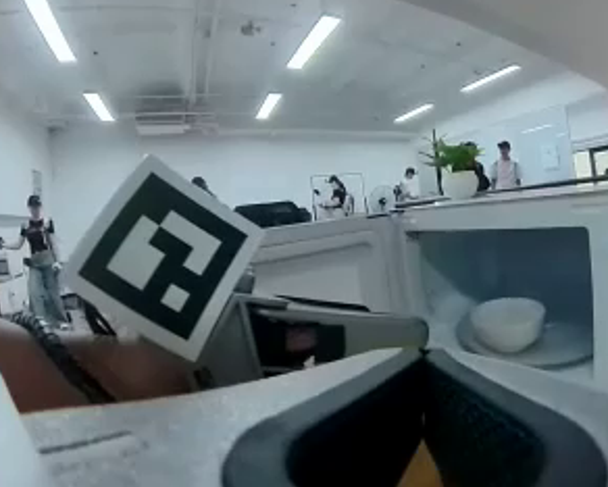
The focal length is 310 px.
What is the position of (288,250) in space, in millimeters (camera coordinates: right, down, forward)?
(-20, 9, 429)

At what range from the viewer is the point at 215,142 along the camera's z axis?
18.491 feet

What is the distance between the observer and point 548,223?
235 millimetres

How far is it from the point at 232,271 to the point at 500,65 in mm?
5369

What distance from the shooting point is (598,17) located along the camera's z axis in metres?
1.77

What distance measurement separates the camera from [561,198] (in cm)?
21.7

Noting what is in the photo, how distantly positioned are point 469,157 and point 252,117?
5.67 metres

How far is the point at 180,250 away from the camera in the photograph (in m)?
0.14

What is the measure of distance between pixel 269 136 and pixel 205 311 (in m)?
5.90

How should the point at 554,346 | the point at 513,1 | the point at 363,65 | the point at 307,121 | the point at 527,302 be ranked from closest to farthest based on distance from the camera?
the point at 554,346, the point at 527,302, the point at 513,1, the point at 363,65, the point at 307,121

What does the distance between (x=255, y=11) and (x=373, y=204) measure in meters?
3.53

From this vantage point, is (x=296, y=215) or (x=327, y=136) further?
(x=327, y=136)

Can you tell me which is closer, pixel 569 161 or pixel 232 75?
pixel 569 161

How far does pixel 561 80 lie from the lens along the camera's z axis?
3161 millimetres

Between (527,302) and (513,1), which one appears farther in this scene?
(513,1)

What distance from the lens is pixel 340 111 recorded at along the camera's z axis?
208.89 inches

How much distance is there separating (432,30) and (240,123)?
11.777 feet

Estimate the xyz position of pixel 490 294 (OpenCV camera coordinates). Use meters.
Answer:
(0.356, 0.113, 0.545)

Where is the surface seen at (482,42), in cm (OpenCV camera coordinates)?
(229.0, -285.2, 334.0)

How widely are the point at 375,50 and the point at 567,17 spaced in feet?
9.05

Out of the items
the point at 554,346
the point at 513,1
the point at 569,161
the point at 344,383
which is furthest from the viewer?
the point at 569,161

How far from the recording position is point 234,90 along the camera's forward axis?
516.6 centimetres

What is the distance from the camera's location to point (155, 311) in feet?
0.44
